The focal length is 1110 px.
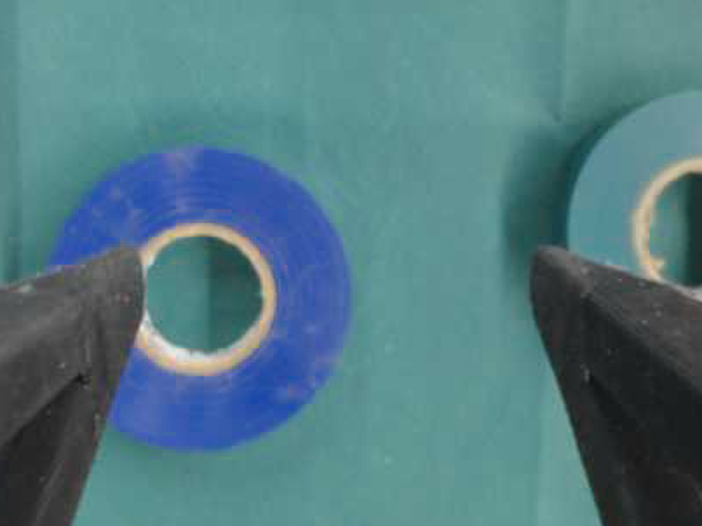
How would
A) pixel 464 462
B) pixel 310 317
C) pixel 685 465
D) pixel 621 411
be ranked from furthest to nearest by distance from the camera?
pixel 464 462, pixel 310 317, pixel 621 411, pixel 685 465

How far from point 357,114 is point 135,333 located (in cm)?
14.0

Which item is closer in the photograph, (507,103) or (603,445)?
(603,445)

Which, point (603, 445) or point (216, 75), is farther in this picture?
point (216, 75)

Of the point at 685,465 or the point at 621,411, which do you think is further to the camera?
the point at 621,411

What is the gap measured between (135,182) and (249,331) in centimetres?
4.7

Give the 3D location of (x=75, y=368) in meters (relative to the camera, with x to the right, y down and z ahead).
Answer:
(-0.034, 0.013, 0.135)

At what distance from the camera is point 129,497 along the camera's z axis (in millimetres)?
291

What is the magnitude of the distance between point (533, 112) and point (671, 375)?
0.604ft

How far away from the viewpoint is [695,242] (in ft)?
0.978

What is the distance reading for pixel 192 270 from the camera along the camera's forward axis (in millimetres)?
288

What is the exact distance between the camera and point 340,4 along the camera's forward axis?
0.287 meters

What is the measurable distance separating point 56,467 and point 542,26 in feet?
0.655

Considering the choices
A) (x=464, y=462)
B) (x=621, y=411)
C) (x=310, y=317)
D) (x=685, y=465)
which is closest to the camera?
(x=685, y=465)

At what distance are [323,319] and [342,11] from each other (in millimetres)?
81

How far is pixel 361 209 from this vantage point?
0.291 m

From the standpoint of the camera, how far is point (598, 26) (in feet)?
0.961

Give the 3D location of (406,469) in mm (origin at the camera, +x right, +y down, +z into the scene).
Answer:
(15, 55, 296)

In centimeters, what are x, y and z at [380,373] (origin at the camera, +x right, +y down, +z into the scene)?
(0.8, 2.9, 29.4)

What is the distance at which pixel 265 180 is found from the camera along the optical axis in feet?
0.891

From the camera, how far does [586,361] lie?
5.77 inches

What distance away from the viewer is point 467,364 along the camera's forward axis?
29.5 centimetres
